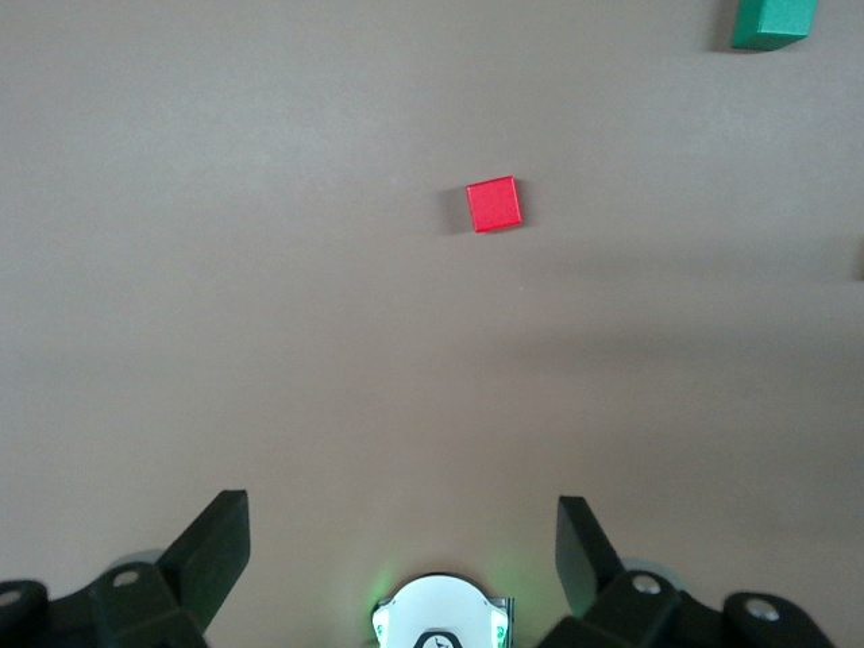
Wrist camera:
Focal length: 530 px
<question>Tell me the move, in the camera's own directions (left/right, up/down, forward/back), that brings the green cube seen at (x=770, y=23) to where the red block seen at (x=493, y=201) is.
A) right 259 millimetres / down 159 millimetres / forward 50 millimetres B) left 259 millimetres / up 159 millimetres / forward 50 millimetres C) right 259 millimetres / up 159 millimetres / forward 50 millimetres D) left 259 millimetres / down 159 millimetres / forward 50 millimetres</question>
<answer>D</answer>
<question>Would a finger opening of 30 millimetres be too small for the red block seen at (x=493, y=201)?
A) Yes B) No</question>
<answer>A</answer>
